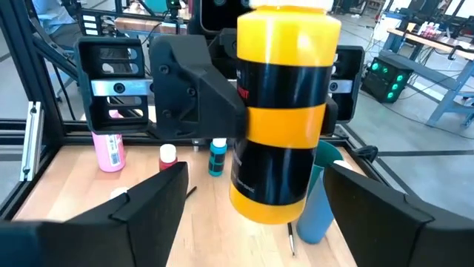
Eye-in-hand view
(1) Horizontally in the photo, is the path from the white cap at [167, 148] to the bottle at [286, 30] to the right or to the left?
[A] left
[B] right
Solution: [B] right
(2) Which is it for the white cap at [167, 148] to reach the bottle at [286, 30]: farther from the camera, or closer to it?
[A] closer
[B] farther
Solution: [A] closer
